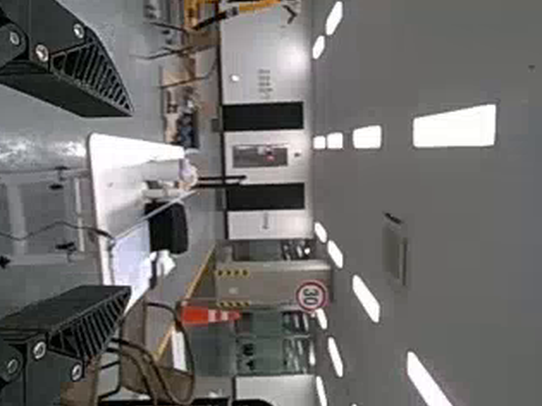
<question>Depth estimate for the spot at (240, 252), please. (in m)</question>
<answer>8.64 metres</answer>
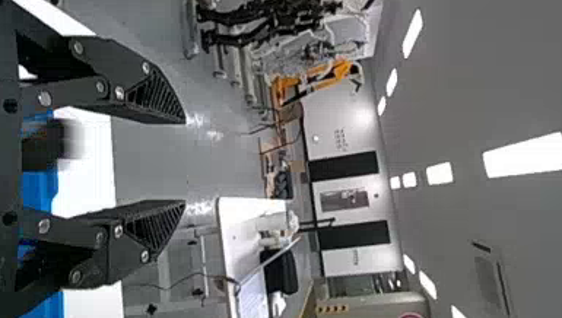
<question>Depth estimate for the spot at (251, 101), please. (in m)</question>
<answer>4.40 metres</answer>
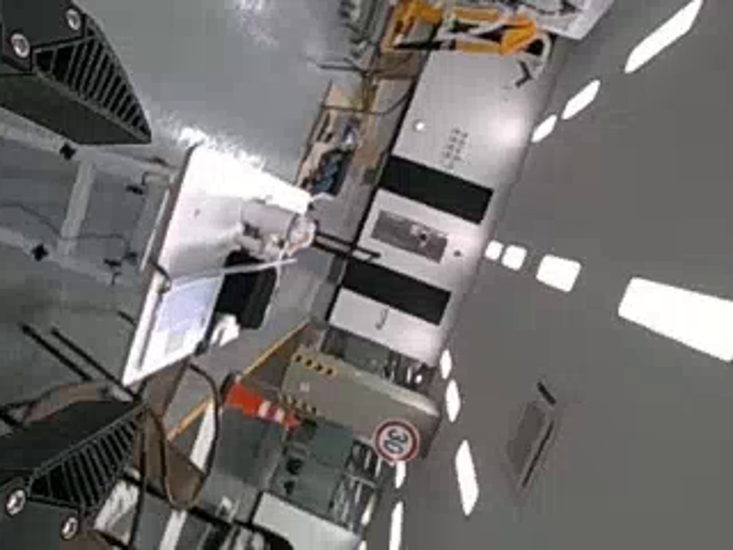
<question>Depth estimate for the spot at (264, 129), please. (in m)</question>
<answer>3.34 metres</answer>
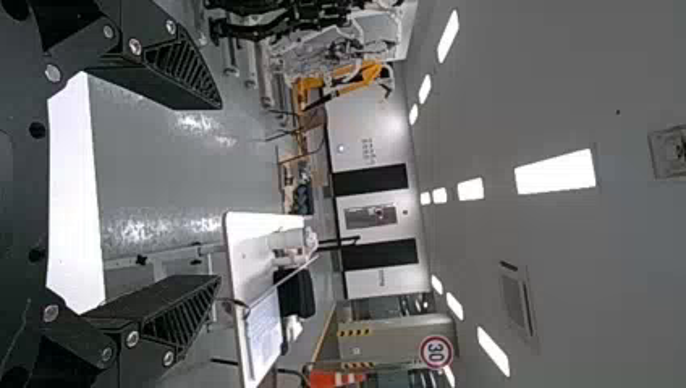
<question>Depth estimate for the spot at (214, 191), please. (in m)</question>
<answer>2.75 metres</answer>
